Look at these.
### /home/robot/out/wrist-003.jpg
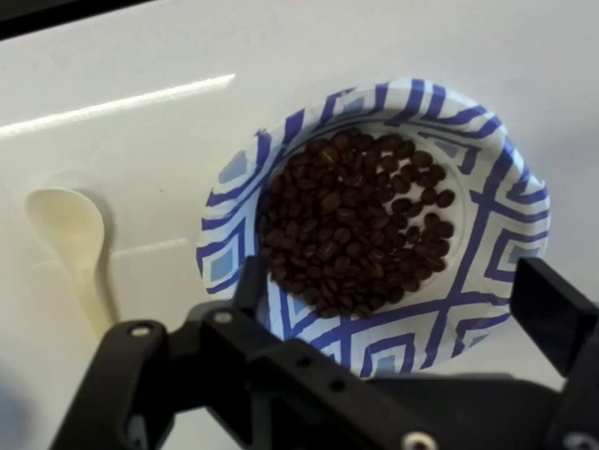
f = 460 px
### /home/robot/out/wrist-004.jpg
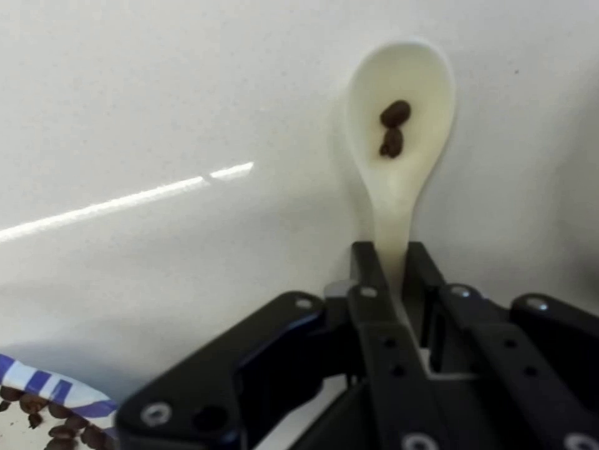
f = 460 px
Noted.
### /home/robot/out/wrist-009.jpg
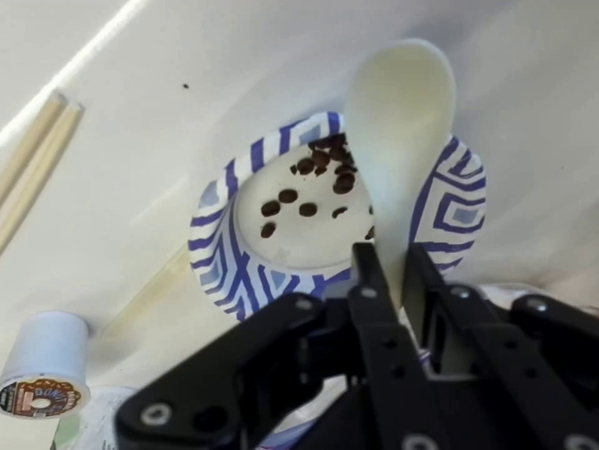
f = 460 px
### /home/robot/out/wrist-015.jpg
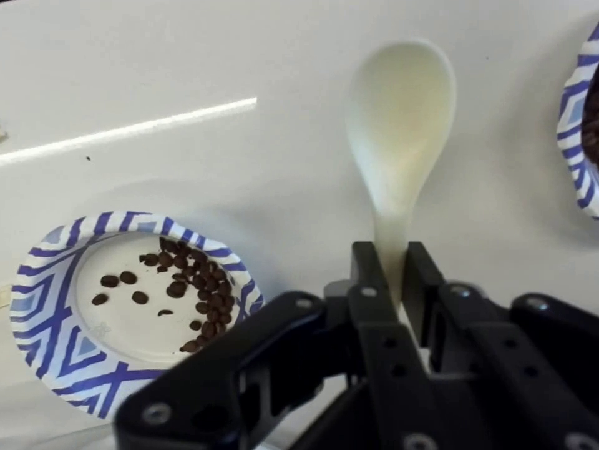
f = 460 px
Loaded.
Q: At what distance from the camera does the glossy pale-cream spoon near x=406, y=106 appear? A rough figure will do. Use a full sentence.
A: From the lens, the glossy pale-cream spoon near x=406, y=106 is about 15 cm away.
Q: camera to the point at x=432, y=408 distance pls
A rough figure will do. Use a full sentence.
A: The point at x=432, y=408 lies at roughly 8 cm from the camera.
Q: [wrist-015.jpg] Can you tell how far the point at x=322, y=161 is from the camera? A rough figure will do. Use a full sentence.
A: From where the picture was taken, the point at x=322, y=161 is about 27 cm away.
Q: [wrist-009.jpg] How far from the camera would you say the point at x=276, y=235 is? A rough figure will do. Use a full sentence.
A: The range from the camera to the point at x=276, y=235 is 26 cm.
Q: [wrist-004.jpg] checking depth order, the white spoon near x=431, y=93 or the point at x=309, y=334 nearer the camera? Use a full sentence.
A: For the white spoon near x=431, y=93 versus the point at x=309, y=334, closer to the camera is the point at x=309, y=334.
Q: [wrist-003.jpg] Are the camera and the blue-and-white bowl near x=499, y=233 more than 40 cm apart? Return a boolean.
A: False
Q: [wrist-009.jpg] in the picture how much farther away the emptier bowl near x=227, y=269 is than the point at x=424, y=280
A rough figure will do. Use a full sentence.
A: The front-to-back separation from the point at x=424, y=280 back to the emptier bowl near x=227, y=269 is 10 cm.
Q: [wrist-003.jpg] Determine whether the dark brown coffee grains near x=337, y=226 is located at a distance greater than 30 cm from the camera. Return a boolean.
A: False
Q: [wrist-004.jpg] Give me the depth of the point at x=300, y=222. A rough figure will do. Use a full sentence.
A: The point at x=300, y=222 appears at a camera distance of 17 cm.
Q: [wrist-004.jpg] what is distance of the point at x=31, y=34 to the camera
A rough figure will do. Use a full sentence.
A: The distance from the camera to the point at x=31, y=34 is 15 cm.
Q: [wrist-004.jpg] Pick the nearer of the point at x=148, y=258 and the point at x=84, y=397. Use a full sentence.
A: Between the point at x=148, y=258 and the point at x=84, y=397, the lens is nearest to the point at x=84, y=397.
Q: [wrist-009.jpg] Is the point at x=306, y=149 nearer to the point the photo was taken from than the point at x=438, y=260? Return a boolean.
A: True
